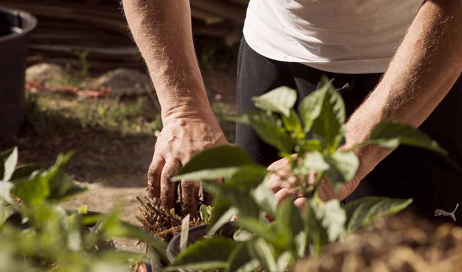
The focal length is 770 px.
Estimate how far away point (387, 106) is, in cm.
128.3
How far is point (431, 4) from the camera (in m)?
1.309
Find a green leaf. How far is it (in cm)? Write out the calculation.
Location: (401, 136)
Edges: (371, 133), (447, 152)
Apparent size = √((447 - 371)² + (152 - 133)²) = 78 px
Physical size ≈ 9.0 cm
Distance = focal length × physical size / apparent size = 770 × 9.0 / 78 = 88.8 cm
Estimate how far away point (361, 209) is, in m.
0.913
